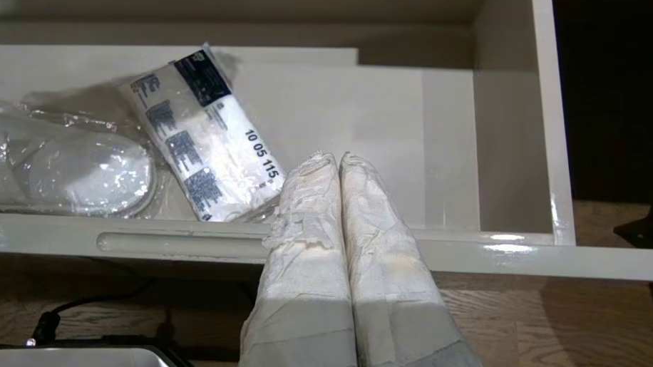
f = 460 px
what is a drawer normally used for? storing things
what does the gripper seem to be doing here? opening or closing a drawer, or reaching into it
Judge whether the white packet near x=205, y=136 lies more than 200 millimeters away from the camera. Answer yes or no. yes
Which of the two, the spot at pixel x=112, y=79 or the spot at pixel x=574, y=300, is further from the camera? Reply in plain English. The spot at pixel x=574, y=300 is deeper.
Taking 1000 millimeters as the threshold, is the wooden floor near x=587, y=360 beyond it from the camera? Answer yes or no. no
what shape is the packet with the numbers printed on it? roughly rectangular
